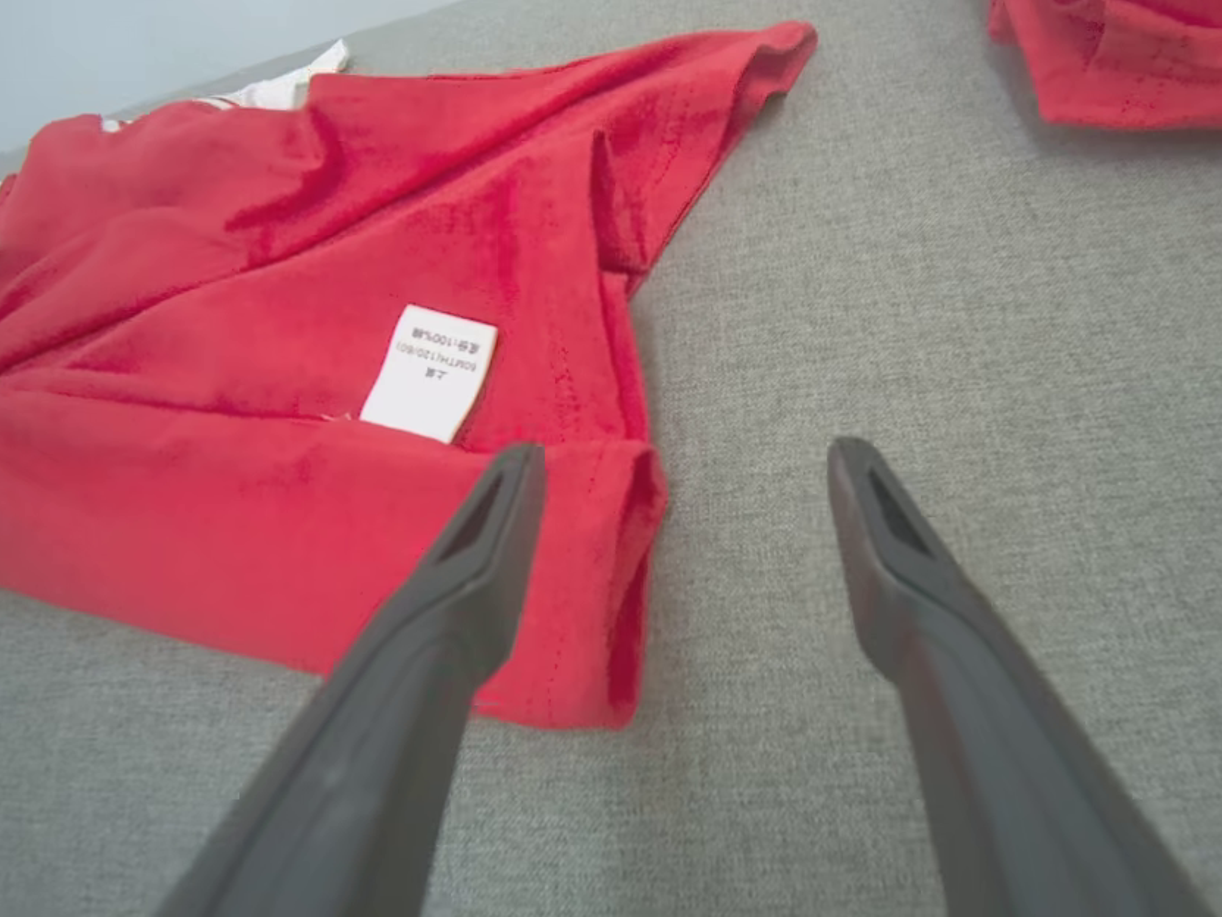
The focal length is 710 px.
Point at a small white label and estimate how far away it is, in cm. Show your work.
Pixel: (425, 390)
Edges: (408, 430), (455, 316)
Span in pixels = √((455 - 408)² + (430 - 316)²) = 123 px
True span ≈ 3.1 cm
Depth = focal length · true span / span in pixels = 710 · 3.1 / 123 = 17.9 cm
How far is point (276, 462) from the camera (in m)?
0.181
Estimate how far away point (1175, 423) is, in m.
0.147
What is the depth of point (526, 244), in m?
0.179
